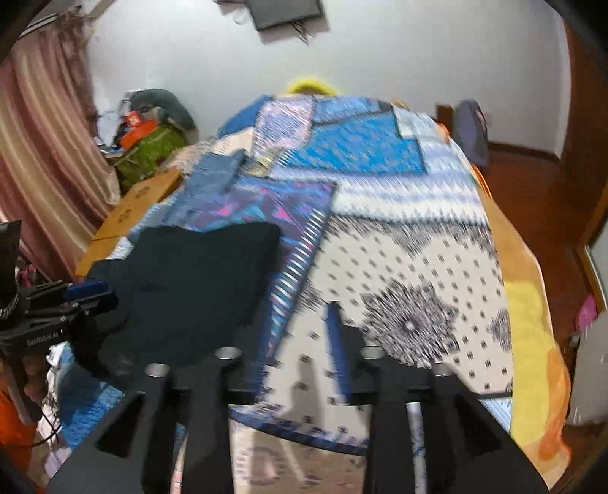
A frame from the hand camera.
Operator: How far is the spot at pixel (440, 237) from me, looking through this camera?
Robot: 25.1 centimetres
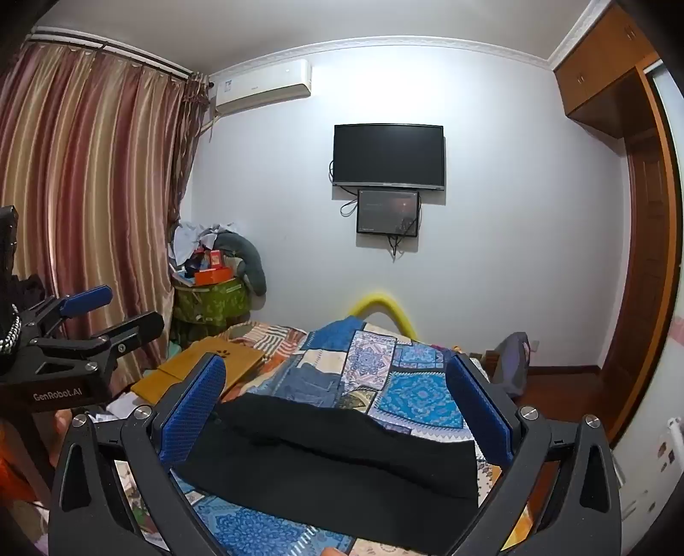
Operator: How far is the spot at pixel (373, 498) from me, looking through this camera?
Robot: 35.2 centimetres
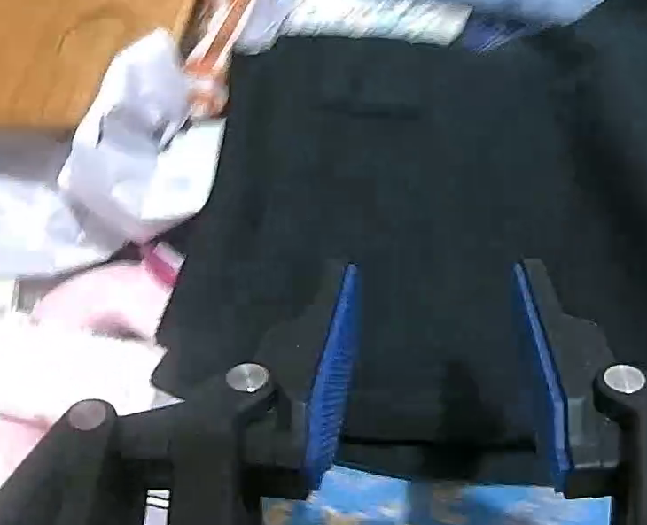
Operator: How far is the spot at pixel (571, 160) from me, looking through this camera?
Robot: 21.3 centimetres
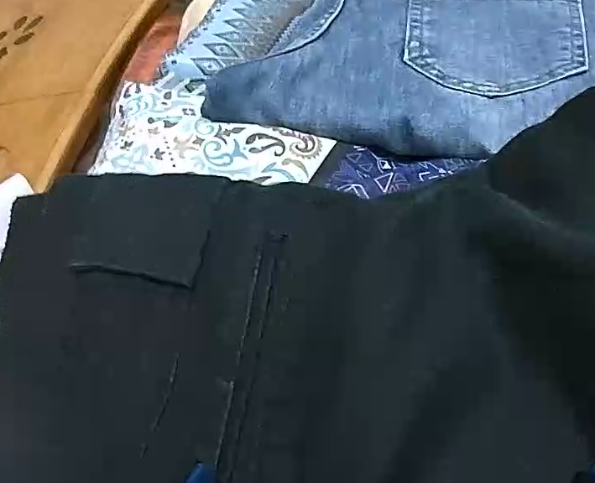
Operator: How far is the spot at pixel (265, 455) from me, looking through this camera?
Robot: 12.1 centimetres
